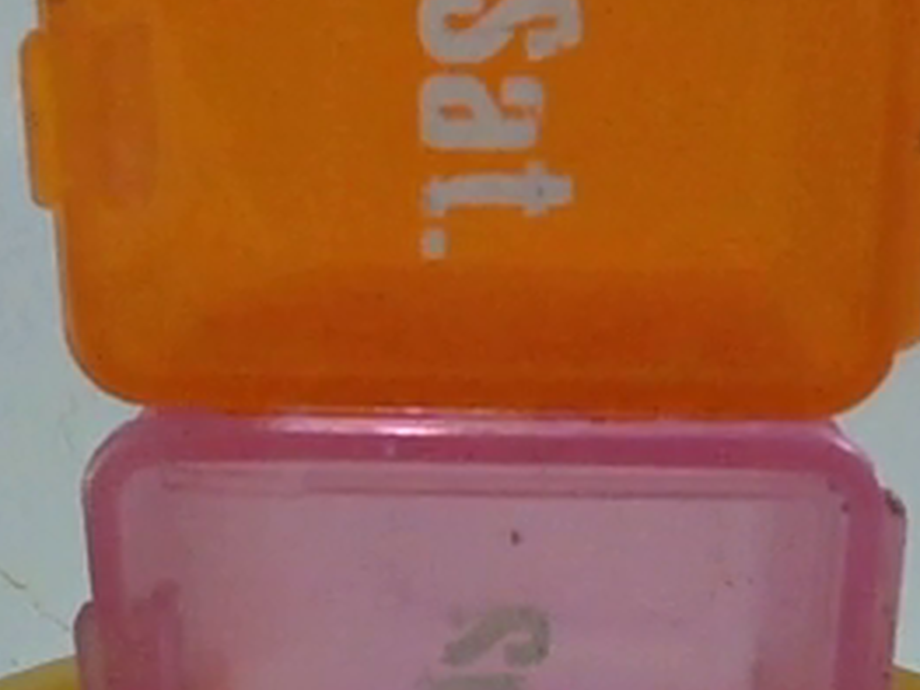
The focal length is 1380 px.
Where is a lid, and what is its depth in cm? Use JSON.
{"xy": [460, 660], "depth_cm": 6.7}
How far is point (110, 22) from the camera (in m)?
0.062
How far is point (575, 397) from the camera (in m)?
0.064
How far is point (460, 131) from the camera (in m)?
0.061
